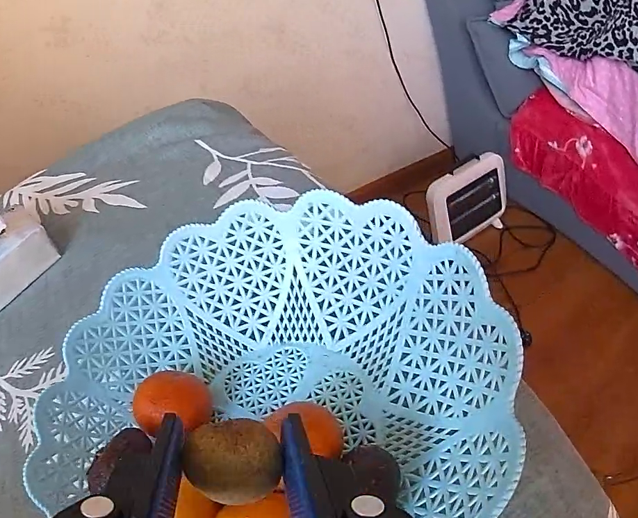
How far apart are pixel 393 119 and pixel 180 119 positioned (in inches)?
42.49

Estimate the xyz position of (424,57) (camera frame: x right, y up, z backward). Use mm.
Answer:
(393, 701, -1351)

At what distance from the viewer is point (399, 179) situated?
5.074ft

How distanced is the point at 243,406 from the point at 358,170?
1333 mm

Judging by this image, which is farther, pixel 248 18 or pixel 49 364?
pixel 248 18

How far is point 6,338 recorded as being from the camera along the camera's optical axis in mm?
288

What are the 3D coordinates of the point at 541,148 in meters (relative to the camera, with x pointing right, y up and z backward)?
(0.676, 0.345, -1.134)

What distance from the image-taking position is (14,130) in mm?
884

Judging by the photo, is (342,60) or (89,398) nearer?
(89,398)

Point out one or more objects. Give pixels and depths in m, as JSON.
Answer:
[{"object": "kiwi", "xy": [229, 462], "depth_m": 0.097}, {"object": "basket", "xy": [441, 351], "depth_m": 0.173}]

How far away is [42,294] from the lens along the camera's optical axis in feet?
1.047

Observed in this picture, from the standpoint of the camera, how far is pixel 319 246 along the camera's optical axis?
0.220m

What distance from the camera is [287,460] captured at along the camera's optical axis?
0.099 m

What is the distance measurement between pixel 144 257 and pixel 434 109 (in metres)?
1.410

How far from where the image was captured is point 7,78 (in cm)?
81.2

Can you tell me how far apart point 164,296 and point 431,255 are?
144mm

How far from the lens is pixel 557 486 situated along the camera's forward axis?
0.142m

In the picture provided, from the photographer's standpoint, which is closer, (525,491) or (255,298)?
(525,491)
